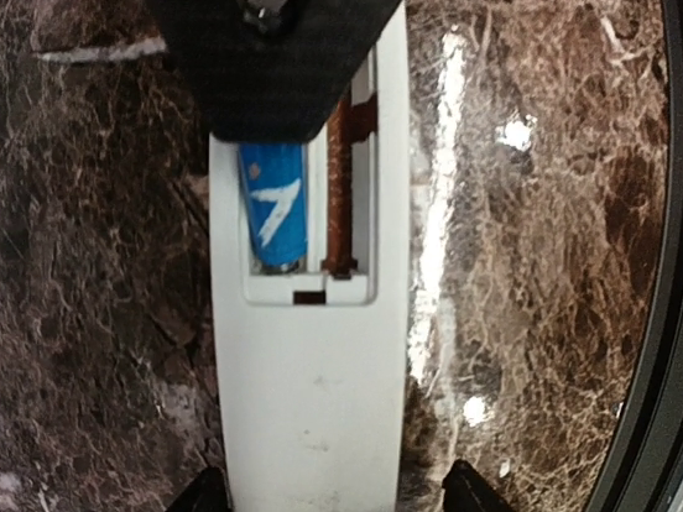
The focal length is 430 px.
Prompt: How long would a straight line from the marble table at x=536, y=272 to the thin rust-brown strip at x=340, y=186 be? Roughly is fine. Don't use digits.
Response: Fifty-seven millimetres.

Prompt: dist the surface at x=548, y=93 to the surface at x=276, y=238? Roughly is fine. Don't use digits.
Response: Eighty millimetres.

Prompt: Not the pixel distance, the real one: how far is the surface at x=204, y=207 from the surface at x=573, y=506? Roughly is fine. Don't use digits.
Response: One hundred forty-nine millimetres.

